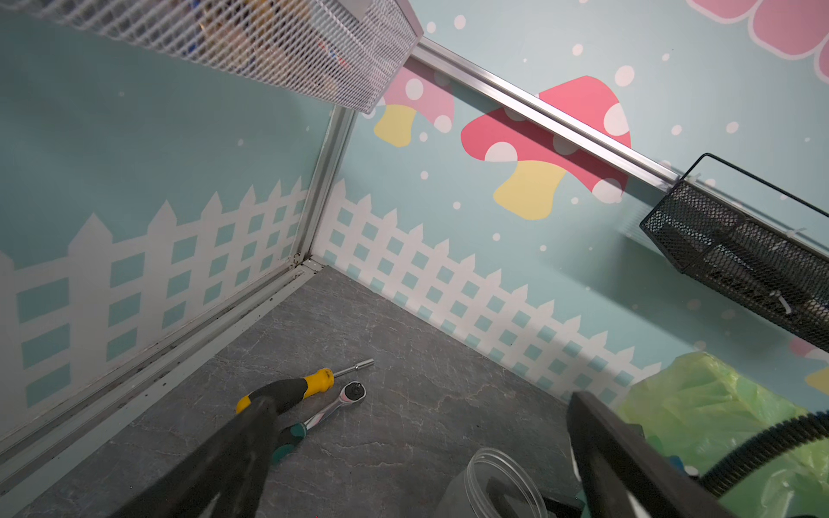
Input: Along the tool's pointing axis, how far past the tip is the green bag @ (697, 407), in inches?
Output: 4 in.
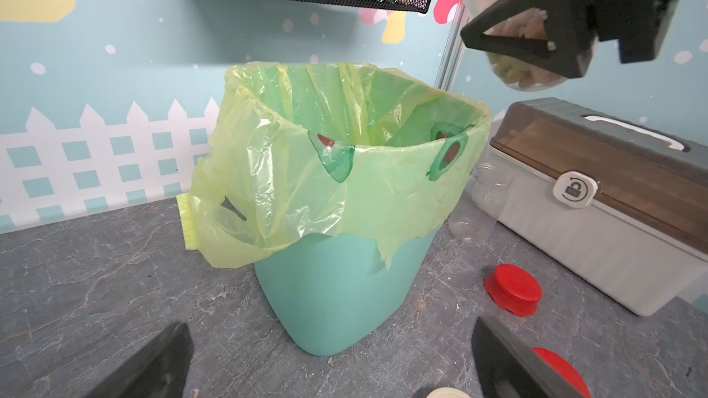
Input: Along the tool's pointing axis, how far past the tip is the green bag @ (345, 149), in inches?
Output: 4 in.
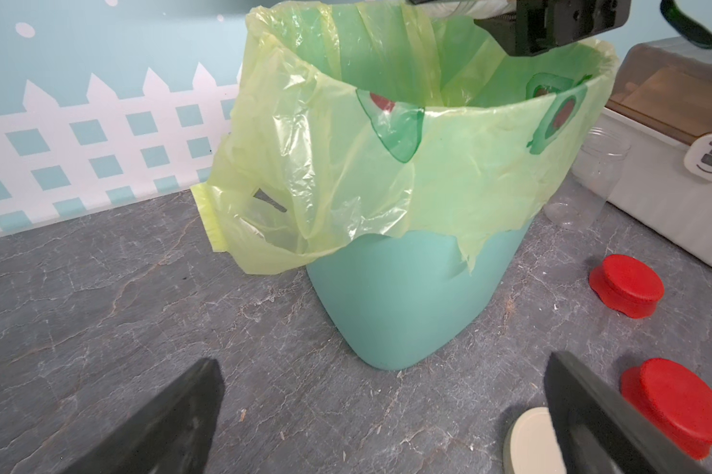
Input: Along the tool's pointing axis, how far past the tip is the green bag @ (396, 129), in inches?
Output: 3 in.
